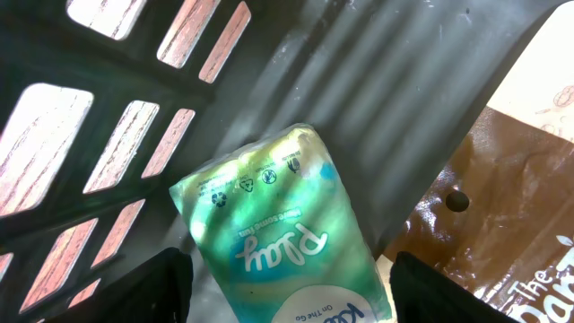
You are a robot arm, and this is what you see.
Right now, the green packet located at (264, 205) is 2 centimetres from the gripper tips.
